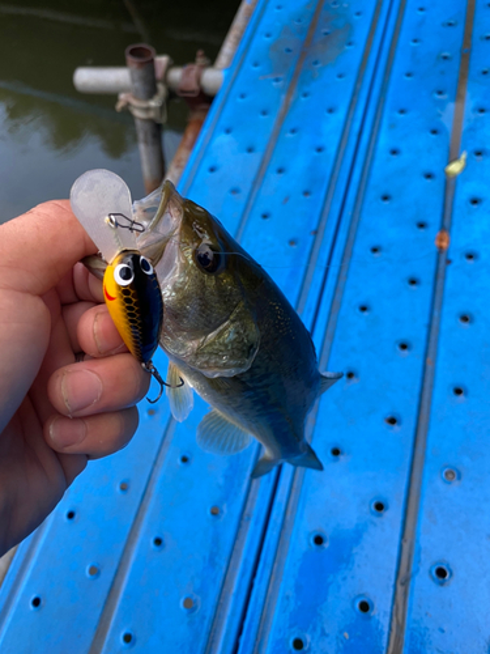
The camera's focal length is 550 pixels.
Operator: distance from camera to the metal pipe at (143, 124), in inches? Tell me briefly.
Robot: About 31.5 inches.
Operator: What distance separates pixel (131, 383) from the camera, in inches? Answer in a sentence.
Robot: The depth is 10.0 inches.
Operator: Camera distance of pixel (255, 185), in inches? Tell me briefly.
Robot: Roughly 20.0 inches.
